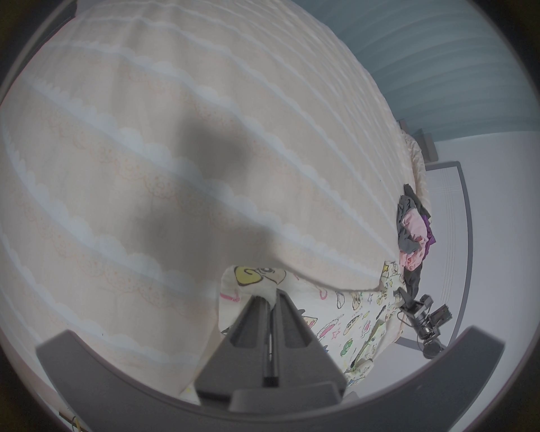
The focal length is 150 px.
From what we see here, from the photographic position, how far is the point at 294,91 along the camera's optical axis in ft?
0.542

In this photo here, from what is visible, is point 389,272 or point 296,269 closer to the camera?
point 296,269

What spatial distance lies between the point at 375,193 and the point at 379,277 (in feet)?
0.703

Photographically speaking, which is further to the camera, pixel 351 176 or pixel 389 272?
pixel 389 272

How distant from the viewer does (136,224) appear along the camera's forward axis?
0.081 metres

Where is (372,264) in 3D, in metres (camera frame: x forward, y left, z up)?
(0.268, -0.224, -0.104)

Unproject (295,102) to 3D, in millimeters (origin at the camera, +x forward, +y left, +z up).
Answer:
(164, -34, 152)

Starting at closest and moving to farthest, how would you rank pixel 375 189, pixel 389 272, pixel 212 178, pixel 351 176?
pixel 212 178
pixel 351 176
pixel 375 189
pixel 389 272

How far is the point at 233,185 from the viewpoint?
0.120 m

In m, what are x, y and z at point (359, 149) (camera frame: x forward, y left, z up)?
(0.252, -0.182, 0.136)

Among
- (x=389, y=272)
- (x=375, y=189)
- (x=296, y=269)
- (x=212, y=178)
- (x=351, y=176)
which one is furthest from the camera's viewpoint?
(x=389, y=272)

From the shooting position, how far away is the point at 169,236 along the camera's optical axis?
9.3 cm

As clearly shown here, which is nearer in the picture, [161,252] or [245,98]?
[161,252]

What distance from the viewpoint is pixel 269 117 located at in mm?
142

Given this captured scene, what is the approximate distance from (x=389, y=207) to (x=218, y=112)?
0.464 meters

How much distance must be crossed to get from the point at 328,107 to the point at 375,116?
1.154 feet

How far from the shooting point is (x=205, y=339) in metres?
0.099

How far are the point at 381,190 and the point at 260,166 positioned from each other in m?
0.337

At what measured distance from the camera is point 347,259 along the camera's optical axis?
209mm

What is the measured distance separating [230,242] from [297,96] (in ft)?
0.691

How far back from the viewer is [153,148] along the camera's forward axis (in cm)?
8.6

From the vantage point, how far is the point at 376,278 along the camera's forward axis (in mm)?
284

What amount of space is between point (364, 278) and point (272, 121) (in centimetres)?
31.3
